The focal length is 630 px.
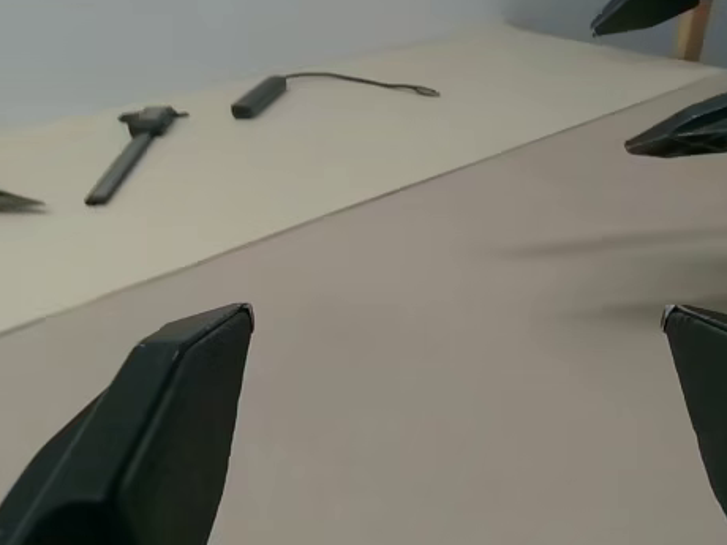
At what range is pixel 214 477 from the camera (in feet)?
0.269

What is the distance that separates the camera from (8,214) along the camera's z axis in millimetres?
468

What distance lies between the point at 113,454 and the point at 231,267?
0.335 meters

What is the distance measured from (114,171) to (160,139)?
0.096 meters

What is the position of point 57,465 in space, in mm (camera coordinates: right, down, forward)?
(-31, 20, 64)

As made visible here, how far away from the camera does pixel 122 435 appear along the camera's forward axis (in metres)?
0.065

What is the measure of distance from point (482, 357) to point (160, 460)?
0.239 metres

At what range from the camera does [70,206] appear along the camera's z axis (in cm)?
47.7

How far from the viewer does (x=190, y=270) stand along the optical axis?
392mm

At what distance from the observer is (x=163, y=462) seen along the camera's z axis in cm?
6.7

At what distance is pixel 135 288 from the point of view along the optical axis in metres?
0.380

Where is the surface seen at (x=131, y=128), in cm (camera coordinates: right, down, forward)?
(-21.6, -13.5, 59.9)

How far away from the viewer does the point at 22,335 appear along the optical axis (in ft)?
1.129

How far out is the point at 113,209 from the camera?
47.0 centimetres

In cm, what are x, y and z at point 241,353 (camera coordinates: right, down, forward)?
(-1.9, 1.3, 9.9)
